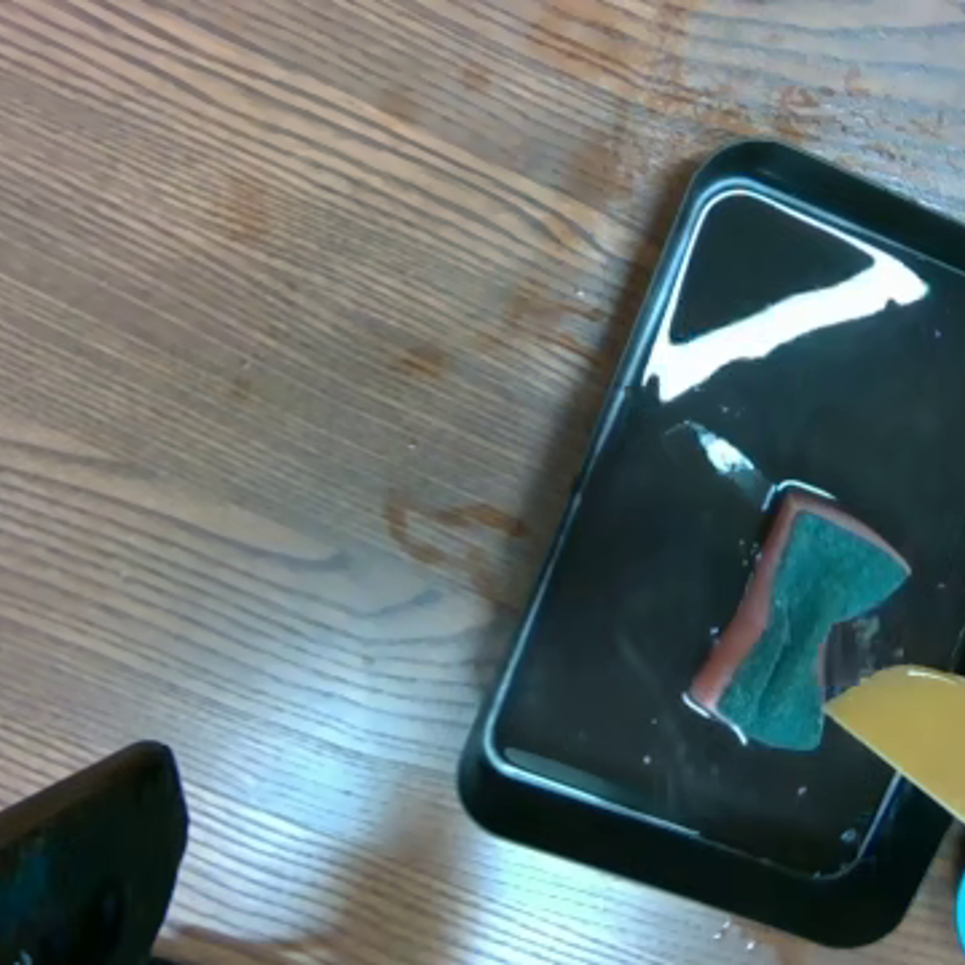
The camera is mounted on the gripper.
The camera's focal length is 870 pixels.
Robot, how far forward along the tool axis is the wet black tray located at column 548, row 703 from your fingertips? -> About 21.3 cm
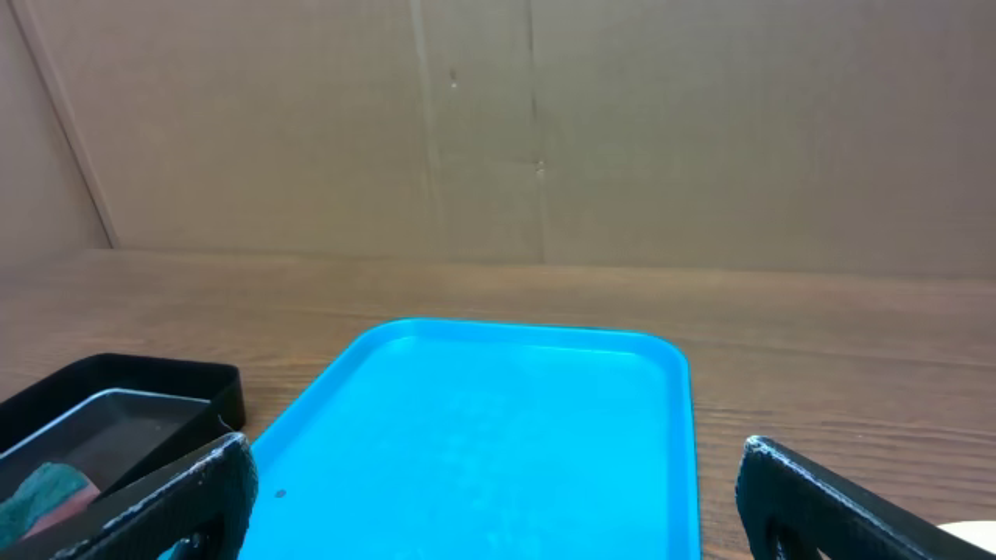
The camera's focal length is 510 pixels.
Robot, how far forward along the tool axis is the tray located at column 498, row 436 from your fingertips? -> About 21.3 cm
